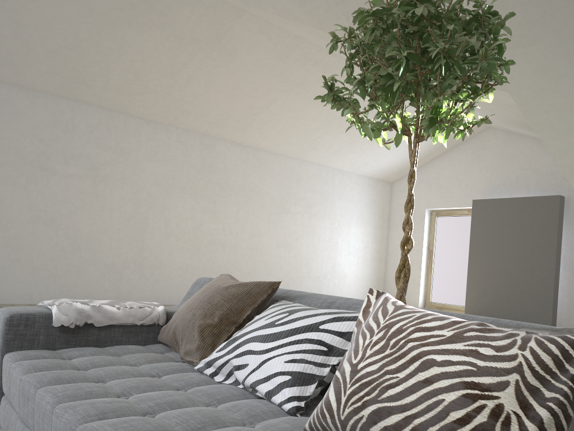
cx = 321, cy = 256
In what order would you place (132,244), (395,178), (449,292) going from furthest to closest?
(395,178) → (449,292) → (132,244)

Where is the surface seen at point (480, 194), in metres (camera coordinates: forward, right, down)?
(9.58, 3.06, -1.20)

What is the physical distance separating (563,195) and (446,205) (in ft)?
7.56

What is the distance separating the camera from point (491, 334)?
92cm

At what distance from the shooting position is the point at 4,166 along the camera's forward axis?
6.25m

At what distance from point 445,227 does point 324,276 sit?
9.02 ft

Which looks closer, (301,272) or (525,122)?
(525,122)

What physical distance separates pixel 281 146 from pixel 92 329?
23.9 ft

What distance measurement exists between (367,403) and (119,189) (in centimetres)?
706

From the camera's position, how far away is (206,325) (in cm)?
177

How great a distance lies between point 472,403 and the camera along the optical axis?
832mm

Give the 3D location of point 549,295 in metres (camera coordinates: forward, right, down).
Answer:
(8.17, 3.74, 0.63)

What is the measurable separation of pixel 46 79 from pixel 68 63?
1.49 ft

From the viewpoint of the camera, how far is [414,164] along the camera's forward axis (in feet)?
6.72

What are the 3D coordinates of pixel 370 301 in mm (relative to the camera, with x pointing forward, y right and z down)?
(1237, 121, 110)

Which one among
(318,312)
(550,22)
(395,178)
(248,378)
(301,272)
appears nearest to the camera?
(248,378)

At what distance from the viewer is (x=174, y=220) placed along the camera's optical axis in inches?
307

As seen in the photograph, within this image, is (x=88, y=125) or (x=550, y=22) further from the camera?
(x=88, y=125)

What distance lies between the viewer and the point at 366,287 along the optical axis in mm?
10817

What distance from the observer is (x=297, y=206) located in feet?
31.0

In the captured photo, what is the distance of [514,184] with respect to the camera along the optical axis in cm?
907

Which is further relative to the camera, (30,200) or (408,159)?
(408,159)

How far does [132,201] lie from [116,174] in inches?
17.2
